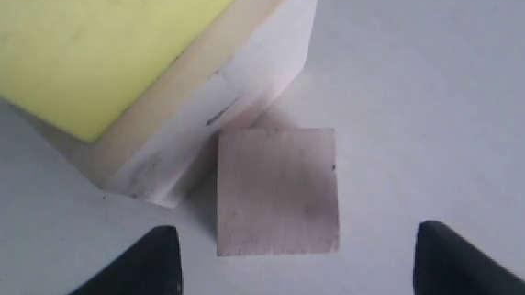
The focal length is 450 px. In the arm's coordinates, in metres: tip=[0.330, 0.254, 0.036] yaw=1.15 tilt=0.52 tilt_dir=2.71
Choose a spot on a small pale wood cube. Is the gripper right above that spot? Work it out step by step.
Small pale wood cube: at (278, 201)
Spot straight below the gripper: (295, 251)
Offset right in the picture ≈ -0.006 m
Offset up in the picture ≈ 0.015 m
Picture right, in the arm's axes = (cos(yaw), sin(yaw)) = (cos(1.15), sin(1.15)) = (0.408, 0.913)
Picture up, in the arm's axes = (-sin(yaw), cos(yaw)) = (-0.913, 0.408)
Move = offset right × picture right + offset up × picture up = -0.006 × (0.408, 0.913) + 0.015 × (-0.913, 0.408) = (-0.016, 0.001) m
Target = tip + move = (0.330, 0.254) + (-0.016, 0.001) = (0.314, 0.255) m
Distance to move = √((-0.016)² + 0.001²) = 0.016 m
Lined up (within 0.02 m)? 0.016 < 0.02, so yes
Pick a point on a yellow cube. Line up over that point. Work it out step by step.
Yellow cube: at (103, 5)
Spot straight below the gripper: (295, 251)
Offset right in the picture ≈ -0.034 m
Offset up in the picture ≈ 0.045 m
Picture right, in the arm's axes = (cos(yaw), sin(yaw)) = (cos(1.15), sin(1.15)) = (0.408, 0.913)
Picture up, in the arm's axes = (-sin(yaw), cos(yaw)) = (-0.913, 0.408)
Move = offset right × picture right + offset up × picture up = -0.034 × (0.408, 0.913) + 0.045 × (-0.913, 0.408) = (-0.055, -0.013) m
Target = tip + move = (0.330, 0.254) + (-0.055, -0.013) = (0.275, 0.241) m
Distance to move = √((-0.055)² + (-0.013)²) = 0.057 m
Lined up before moving (within 0.02 m)? 0.057 ≥ 0.02, so no
